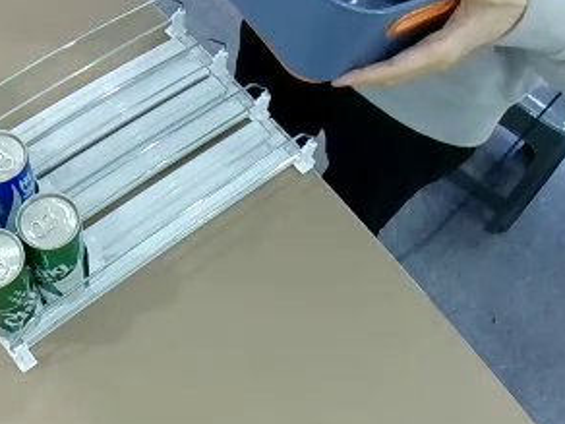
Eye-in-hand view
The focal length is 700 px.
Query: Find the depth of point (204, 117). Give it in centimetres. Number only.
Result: 76.6
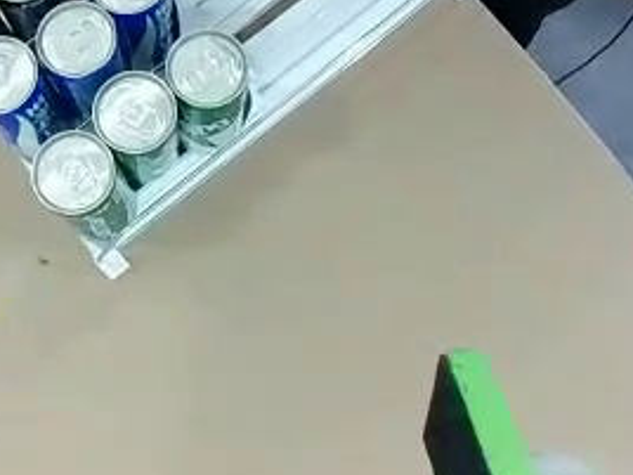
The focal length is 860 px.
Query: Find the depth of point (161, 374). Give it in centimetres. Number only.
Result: 62.3
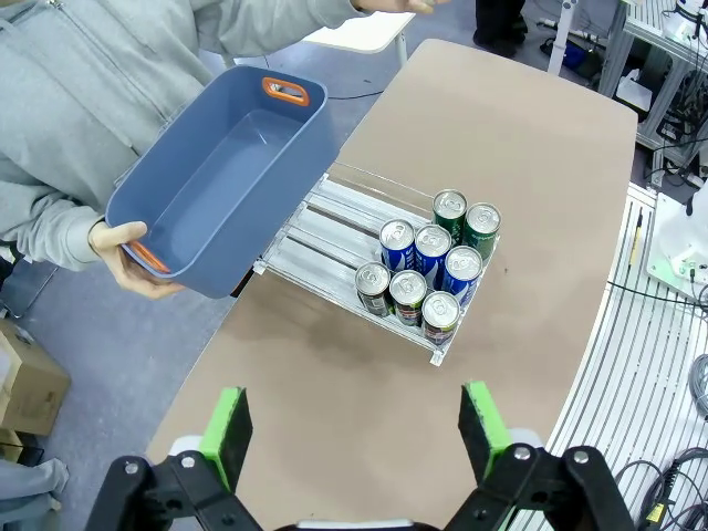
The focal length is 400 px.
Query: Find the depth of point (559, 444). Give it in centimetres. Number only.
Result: 64.2
